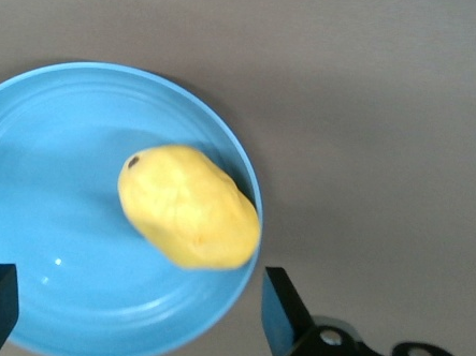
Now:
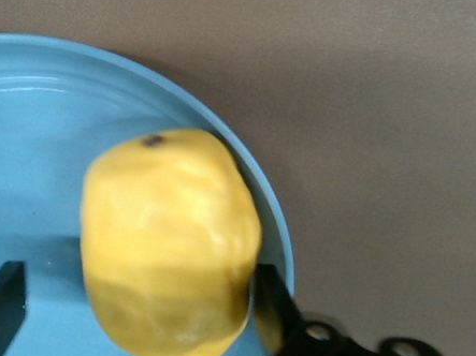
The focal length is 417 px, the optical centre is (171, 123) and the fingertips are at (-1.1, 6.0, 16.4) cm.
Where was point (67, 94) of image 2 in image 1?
[118, 98]
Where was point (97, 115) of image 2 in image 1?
[136, 110]
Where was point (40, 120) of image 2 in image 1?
[100, 114]
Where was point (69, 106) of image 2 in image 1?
[119, 105]
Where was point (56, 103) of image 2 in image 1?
[111, 103]
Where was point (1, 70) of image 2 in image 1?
[78, 82]
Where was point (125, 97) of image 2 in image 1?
[155, 99]
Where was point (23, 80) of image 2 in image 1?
[91, 89]
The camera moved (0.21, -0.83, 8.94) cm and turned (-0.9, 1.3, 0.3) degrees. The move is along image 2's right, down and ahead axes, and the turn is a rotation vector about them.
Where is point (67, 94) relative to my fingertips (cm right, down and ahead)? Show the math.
Match in image 1: (118, 98)
Lens distortion: small
Without the rotation = (118, 98) rotated by (0.9, -1.3, -0.3) degrees = (108, 92)
Shift in x = 108 − 67 = 41 px
Pixels from centre = 108 − 171 = -63 px
Depth = (focal length × move right − pixels from centre × move ahead) / shift = (417 × 0.21 − (-63) × 8.94) / 41 = (87.57 − (-563.22)) / 41 = 650.79 / 41 = 15.9 cm
Right of the camera = (x − centre x) × depth / focal length = (67 − 171) × 15.9 / 417 = -4.0 cm
Down from the camera = (y − centre y) × depth / focal length = (94 − 123) × 15.9 / 417 = -1.1 cm
Offset = (right, down, depth) − fingertips = (-4.0, -1.1, 15.9) − (-1.1, 6.0, 16.4) = (-2.9, -7.1, -0.5) cm
Between the fingers? no
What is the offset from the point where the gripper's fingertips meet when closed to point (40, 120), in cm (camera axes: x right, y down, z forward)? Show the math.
Match in image 1: (100, 114)
Lens distortion: small
Without the rotation = (100, 114) rotated by (0.9, -1.3, -0.3) degrees = (90, 108)
Shift in x = 90 − 40 = 50 px
Pixels from centre = 90 − 171 = -81 px
Depth = (focal length × move right − pixels from centre × move ahead) / shift = (417 × 0.21 − (-81) × 8.94) / 50 = (87.57 − (-724.14)) / 50 = 811.71 / 50 = 16.2 cm
Right of the camera = (x − centre x) × depth / focal length = (40 − 171) × 16.2 / 417 = -5.1 cm
Down from the camera = (y − centre y) × depth / focal length = (120 − 123) × 16.2 / 417 = -0.1 cm
Offset = (right, down, depth) − fingertips = (-5.1, -0.1, 16.2) − (-1.1, 6.0, 16.4) = (-4.0, -6.1, -0.2) cm
Between the fingers? no
